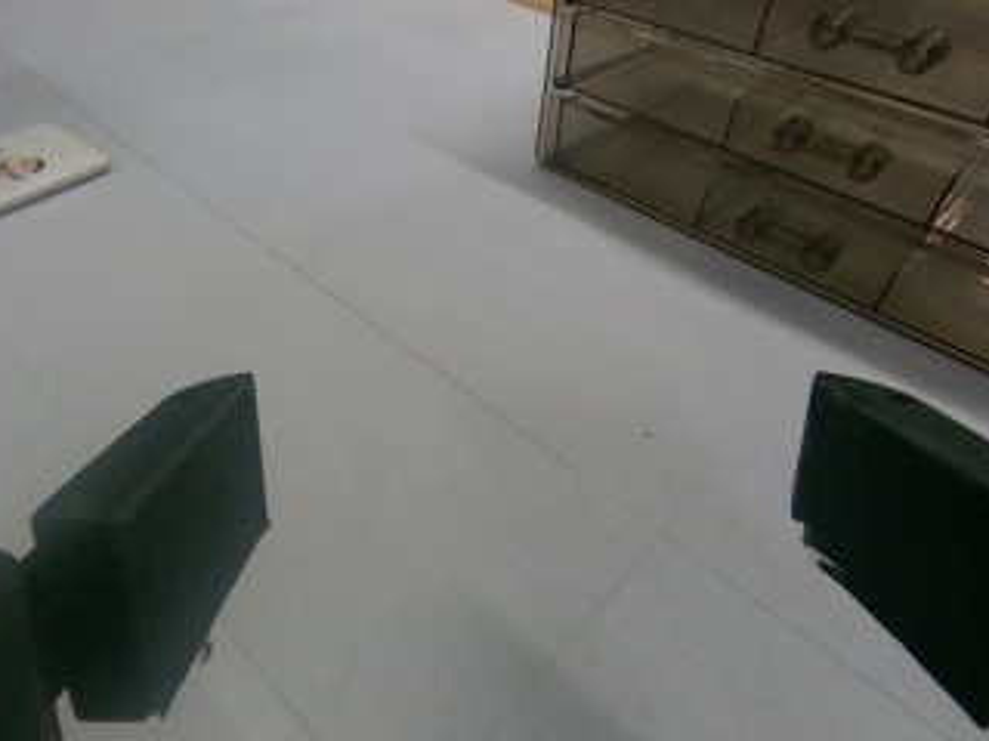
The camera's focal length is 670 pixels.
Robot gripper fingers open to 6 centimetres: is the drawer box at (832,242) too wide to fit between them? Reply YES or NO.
NO
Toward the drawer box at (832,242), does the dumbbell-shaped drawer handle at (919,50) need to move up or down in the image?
down
